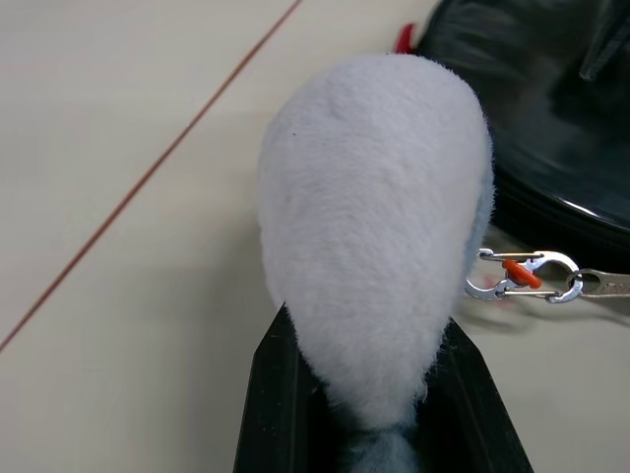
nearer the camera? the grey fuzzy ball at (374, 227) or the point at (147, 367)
The grey fuzzy ball at (374, 227) is the nearer one.
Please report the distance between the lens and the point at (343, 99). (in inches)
Around 2.8 in.
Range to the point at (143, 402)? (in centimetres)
About 10.6 cm.
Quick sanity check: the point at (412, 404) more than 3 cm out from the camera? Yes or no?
yes
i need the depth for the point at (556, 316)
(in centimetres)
It's roughly 11.5 cm from the lens.
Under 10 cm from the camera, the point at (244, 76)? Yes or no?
no
